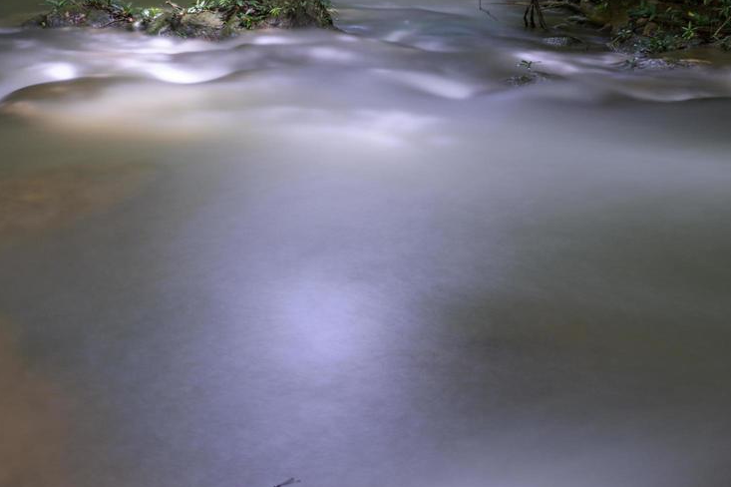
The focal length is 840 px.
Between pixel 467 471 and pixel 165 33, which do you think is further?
pixel 165 33

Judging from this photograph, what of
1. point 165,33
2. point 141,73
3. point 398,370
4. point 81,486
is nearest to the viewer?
point 81,486

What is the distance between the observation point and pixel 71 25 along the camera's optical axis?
8.01 metres

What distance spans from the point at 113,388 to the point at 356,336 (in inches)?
34.4

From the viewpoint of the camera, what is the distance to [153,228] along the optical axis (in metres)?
3.86

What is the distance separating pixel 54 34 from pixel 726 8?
6.24 m

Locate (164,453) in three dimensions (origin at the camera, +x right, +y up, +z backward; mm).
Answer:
(-569, -591, -2351)

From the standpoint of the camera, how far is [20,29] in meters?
7.87

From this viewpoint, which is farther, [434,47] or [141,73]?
[434,47]

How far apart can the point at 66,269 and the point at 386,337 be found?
135 centimetres

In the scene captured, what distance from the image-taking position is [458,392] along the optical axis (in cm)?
267

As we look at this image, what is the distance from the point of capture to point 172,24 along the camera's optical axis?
792 cm

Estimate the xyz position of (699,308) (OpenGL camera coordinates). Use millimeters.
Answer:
(1266, -248, -3254)

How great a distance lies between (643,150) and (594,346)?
2714mm

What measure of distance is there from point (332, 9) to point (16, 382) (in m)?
7.55

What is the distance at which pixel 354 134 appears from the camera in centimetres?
552

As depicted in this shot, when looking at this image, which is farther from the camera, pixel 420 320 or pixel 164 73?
pixel 164 73

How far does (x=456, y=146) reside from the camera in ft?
17.4

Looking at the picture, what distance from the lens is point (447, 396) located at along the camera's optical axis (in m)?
2.65

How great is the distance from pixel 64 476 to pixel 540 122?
4456 millimetres

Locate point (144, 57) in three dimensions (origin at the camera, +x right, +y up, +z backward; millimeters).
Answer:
(-1902, 1594, -7125)

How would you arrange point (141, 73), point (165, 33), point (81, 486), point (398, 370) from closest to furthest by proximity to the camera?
point (81, 486)
point (398, 370)
point (141, 73)
point (165, 33)

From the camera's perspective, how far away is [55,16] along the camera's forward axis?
26.7ft
